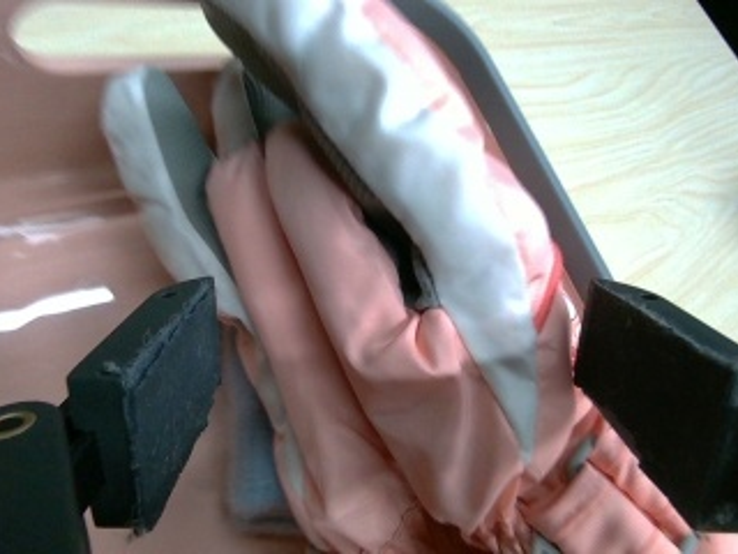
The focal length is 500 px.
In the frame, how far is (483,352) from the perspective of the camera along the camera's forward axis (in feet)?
0.283

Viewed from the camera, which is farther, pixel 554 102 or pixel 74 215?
pixel 554 102

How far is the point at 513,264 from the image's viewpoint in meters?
0.084

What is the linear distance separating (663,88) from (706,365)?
471mm

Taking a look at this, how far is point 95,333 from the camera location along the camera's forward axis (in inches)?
6.52

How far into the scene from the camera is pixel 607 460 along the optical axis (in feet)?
0.326

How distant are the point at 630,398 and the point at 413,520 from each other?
6.3 cm

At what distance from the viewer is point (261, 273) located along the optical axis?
10.6 centimetres

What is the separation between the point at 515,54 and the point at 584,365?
31.9 cm

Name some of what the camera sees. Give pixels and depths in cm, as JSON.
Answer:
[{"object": "pink glove", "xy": [363, 335], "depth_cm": 8.9}]

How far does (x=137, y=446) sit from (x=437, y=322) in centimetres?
4.9

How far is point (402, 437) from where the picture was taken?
9.1 centimetres

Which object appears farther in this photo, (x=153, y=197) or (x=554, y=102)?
(x=554, y=102)

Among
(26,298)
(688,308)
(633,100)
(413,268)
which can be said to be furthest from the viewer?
(633,100)

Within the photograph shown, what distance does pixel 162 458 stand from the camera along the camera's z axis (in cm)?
7.4

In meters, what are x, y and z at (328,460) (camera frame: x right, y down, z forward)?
(-0.008, 0.037, 0.100)

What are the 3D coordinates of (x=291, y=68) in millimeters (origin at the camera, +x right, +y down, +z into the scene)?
(-13, -35, 84)

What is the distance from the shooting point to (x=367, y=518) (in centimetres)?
12.0
